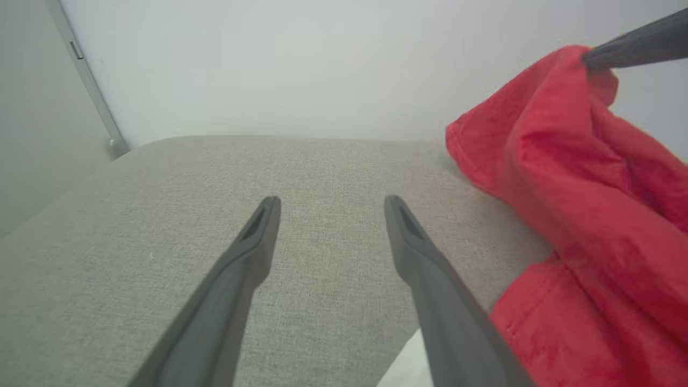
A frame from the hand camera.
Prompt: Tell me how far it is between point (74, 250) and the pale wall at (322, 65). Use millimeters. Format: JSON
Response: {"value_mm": 485}

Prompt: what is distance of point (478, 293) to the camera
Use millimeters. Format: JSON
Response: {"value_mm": 185}

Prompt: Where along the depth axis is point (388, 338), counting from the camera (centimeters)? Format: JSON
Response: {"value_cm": 16.2}

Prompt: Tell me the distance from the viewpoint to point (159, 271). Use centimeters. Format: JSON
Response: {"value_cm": 20.0}

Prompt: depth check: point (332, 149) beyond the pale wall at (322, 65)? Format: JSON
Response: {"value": false}

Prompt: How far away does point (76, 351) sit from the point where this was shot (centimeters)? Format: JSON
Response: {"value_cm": 15.3}

